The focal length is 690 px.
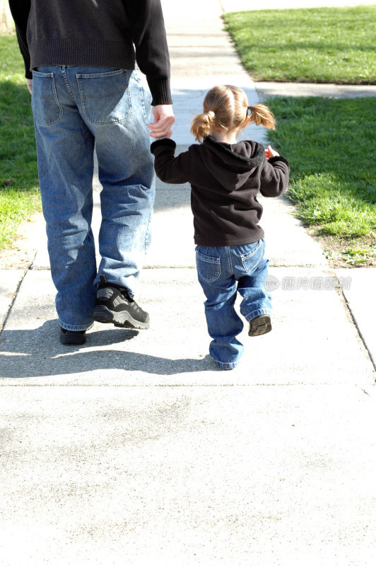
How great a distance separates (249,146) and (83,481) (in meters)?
1.45

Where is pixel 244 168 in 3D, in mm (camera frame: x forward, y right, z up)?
(2754, 225, 456)

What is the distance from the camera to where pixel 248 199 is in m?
2.88

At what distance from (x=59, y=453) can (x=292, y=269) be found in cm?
195

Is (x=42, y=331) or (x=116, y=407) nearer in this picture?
(x=116, y=407)

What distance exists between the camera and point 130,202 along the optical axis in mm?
3199

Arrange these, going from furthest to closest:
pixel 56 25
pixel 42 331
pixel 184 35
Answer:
pixel 184 35 > pixel 42 331 > pixel 56 25

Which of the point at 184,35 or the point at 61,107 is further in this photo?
the point at 184,35

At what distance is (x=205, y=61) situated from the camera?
10773 mm

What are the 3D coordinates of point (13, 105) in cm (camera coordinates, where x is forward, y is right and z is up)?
(799, -203, 205)

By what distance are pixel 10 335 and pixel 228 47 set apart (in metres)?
9.85

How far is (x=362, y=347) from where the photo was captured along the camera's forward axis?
323 centimetres

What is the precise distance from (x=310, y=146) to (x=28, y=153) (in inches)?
101

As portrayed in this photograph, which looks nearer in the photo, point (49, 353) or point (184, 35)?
point (49, 353)

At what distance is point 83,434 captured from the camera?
8.69 feet

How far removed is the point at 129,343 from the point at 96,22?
4.79 feet

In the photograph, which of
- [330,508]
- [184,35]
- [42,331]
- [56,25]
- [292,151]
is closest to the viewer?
[330,508]

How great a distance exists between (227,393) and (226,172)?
92 centimetres

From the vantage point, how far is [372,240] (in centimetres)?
436

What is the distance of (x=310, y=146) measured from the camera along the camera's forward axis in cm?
626

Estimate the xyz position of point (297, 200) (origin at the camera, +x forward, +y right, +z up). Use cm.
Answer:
(519, 83, 62)

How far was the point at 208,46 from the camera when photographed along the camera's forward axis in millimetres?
12211

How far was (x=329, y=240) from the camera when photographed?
4.43 meters
